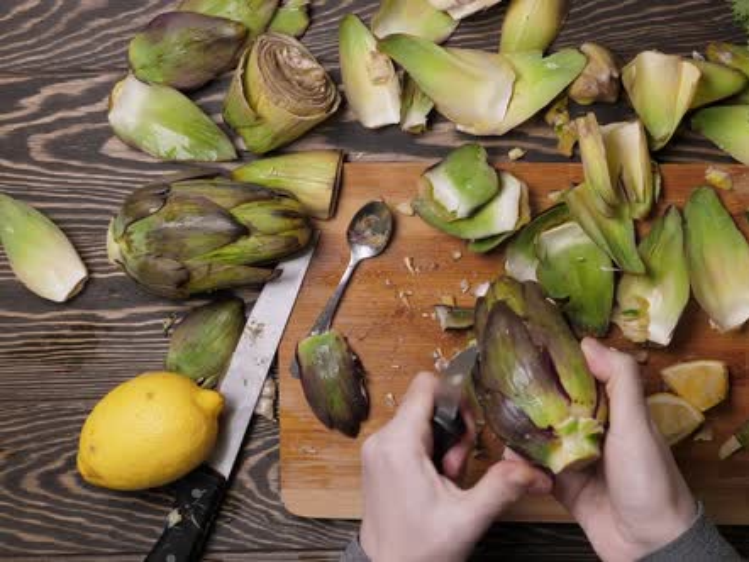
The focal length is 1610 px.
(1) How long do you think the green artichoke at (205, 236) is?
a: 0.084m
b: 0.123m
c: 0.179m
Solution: b
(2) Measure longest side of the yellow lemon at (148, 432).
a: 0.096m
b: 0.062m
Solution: a
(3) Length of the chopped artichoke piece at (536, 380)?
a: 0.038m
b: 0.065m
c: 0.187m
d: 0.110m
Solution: d
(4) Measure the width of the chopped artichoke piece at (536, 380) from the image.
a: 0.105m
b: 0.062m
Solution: b
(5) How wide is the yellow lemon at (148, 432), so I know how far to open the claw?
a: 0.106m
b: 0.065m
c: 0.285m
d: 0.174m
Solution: b
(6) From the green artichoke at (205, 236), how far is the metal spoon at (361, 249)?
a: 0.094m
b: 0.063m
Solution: a
